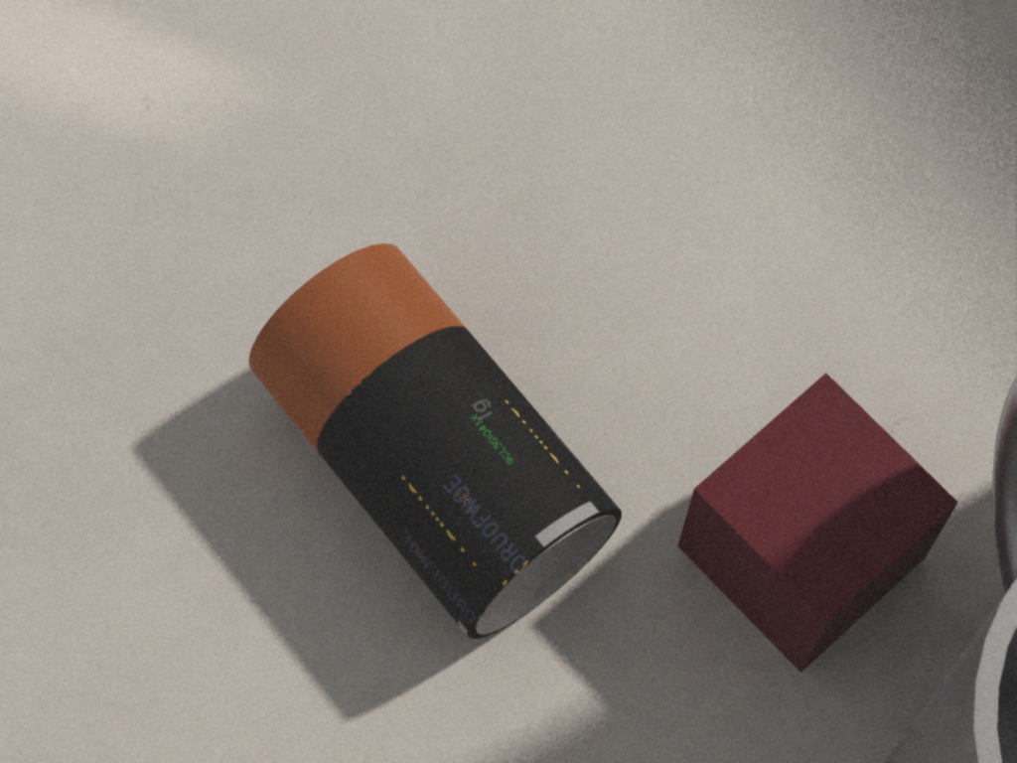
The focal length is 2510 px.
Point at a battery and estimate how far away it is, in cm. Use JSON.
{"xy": [432, 438], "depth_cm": 40.8}
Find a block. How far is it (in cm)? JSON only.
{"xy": [813, 521], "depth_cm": 40.6}
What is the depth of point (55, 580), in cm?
43.1
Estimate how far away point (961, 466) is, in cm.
44.3
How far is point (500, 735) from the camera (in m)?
0.423
